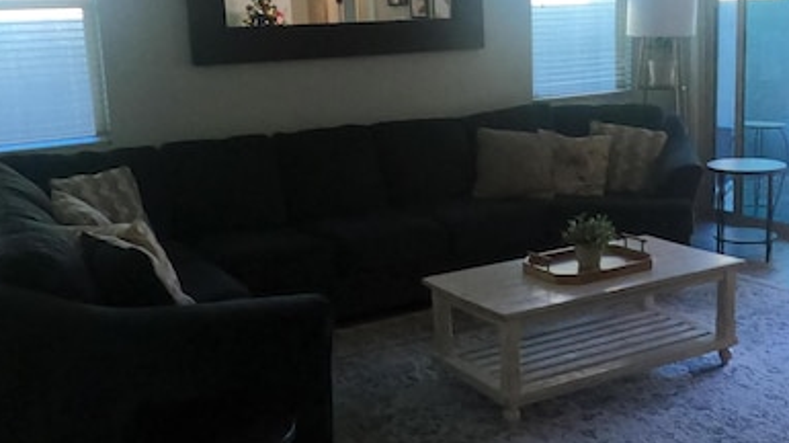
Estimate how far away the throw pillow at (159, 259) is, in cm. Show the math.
Edge pixels: (86, 224), (192, 303)
Physical span ≈ 37.3 cm
Span in pixels = √((192 − 86)² + (303 − 224)²) = 132 px
Focal length ≈ 830 px
Distance from the camera = focal length × physical span ÷ span in pixels = 830 × 37.3 ÷ 132 = 234.5 cm
